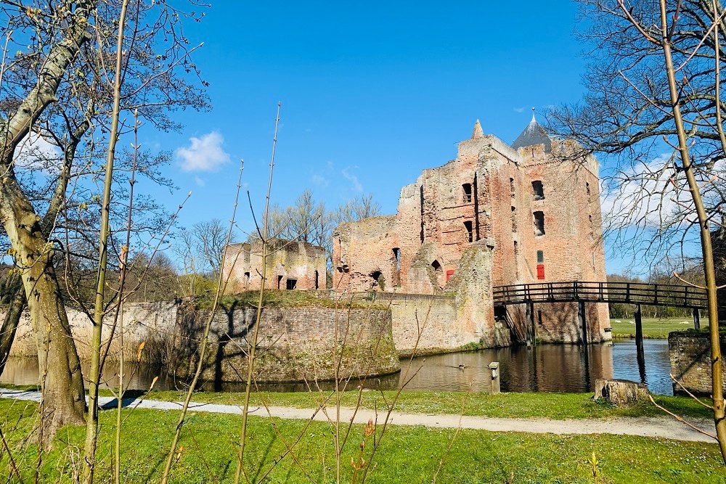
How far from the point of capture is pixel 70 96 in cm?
581

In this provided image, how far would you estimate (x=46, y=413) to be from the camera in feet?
19.5

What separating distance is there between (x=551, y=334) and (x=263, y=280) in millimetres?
28410

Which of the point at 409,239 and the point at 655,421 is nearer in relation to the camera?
the point at 655,421

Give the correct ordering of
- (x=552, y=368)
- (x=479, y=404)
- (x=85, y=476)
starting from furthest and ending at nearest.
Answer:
(x=552, y=368)
(x=479, y=404)
(x=85, y=476)

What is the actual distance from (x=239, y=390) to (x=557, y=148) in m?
24.1

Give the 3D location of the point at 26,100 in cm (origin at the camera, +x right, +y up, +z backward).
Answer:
(-441, 186, -650)

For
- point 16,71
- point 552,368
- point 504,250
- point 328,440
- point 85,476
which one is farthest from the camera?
point 504,250

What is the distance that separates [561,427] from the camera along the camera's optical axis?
21.7ft

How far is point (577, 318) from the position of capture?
2742cm

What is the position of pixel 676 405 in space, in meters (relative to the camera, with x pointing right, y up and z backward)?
(4.93, -2.57, -7.80)

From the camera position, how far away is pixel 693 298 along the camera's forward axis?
17.2 m

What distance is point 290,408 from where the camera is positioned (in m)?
8.55

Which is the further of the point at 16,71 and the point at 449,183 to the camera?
the point at 449,183

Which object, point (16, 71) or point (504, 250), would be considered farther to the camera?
point (504, 250)

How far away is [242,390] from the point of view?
42.1 feet

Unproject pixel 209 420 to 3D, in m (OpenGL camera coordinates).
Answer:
(-2.22, -2.58, -7.17)

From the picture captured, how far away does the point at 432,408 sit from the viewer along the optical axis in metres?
8.18

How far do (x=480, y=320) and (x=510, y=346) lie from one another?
341 centimetres

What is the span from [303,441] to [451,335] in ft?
55.3

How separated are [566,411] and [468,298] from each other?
618 inches

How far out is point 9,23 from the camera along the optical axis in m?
5.92

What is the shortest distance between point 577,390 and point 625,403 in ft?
16.3
